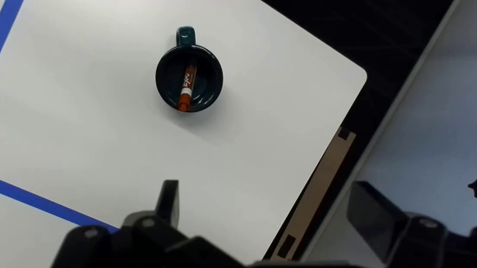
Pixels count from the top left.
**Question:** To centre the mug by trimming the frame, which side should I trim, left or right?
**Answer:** Right

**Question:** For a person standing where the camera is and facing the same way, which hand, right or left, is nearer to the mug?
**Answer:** Left

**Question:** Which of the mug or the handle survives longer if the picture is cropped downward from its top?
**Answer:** The mug

